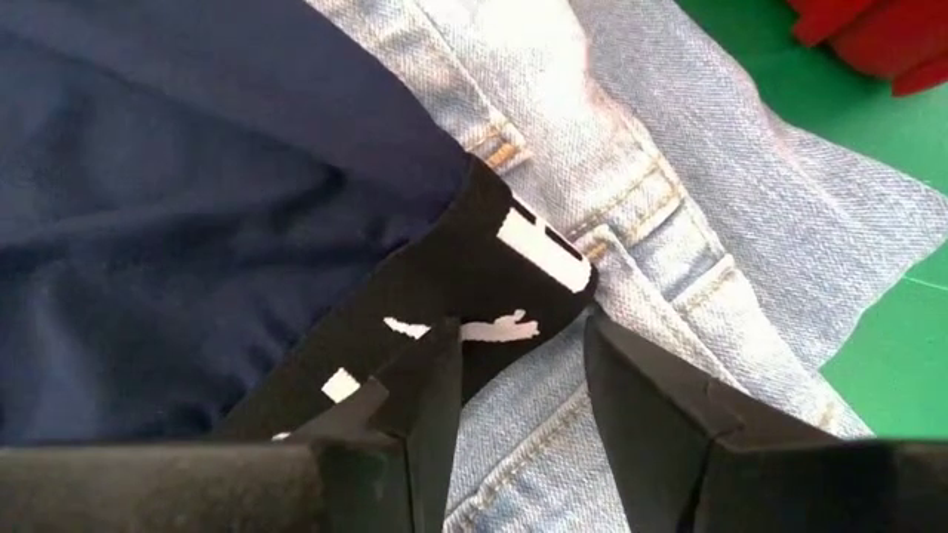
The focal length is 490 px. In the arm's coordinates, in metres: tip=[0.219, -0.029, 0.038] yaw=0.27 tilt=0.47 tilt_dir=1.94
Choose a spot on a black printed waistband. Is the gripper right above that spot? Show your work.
Black printed waistband: at (504, 282)
Going straight down, the gripper lands at: (518, 350)
Gap right in the picture: about -0.004 m
Gap up in the picture: about 0.015 m
Picture right, in the arm's axes = (cos(yaw), sin(yaw)) = (cos(0.27), sin(0.27)) = (0.964, 0.267)
Picture up, in the arm's axes = (-sin(yaw), cos(yaw)) = (-0.267, 0.964)
Move = gap right * picture right + gap up * picture up = -0.004 * (0.964, 0.267) + 0.015 * (-0.267, 0.964) = (-0.008, 0.013) m
Goal = tip + move = (0.219, -0.029) + (-0.008, 0.013) = (0.211, -0.016) m
Length of the move = sqrt((-0.008)^2 + 0.013^2) = 0.015 m
Lined up (within 0.02 m)? 0.015 < 0.02, so yes
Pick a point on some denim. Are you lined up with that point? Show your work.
Denim: at (696, 237)
Going straight down, the gripper lands at: (518, 350)
Gap right in the picture: about 0.044 m
Gap up in the picture: about 0.026 m
Picture right, in the arm's axes = (cos(yaw), sin(yaw)) = (cos(0.27), sin(0.27)) = (0.964, 0.267)
Picture up, in the arm's axes = (-sin(yaw), cos(yaw)) = (-0.267, 0.964)
Move = gap right * picture right + gap up * picture up = 0.044 * (0.964, 0.267) + 0.026 * (-0.267, 0.964) = (0.035, 0.037) m
Goal = tip + move = (0.219, -0.029) + (0.035, 0.037) = (0.254, 0.008) m
Length of the move = sqrt(0.035^2 + 0.037^2) = 0.051 m
Lined up (within 0.02 m)? 0.051 >= 0.02, so no
